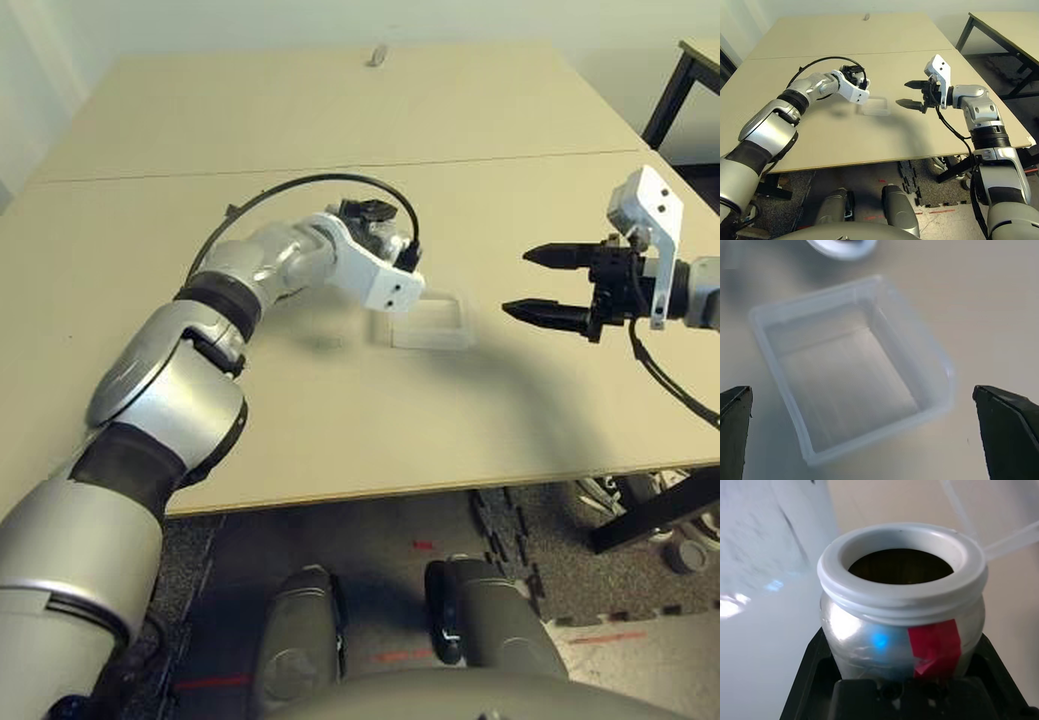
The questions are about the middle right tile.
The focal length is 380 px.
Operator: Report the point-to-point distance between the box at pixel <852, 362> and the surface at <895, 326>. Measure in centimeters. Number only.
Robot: 4.6
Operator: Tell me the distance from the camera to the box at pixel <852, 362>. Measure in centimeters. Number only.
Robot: 28.6
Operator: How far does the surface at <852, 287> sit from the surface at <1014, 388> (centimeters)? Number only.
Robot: 14.1
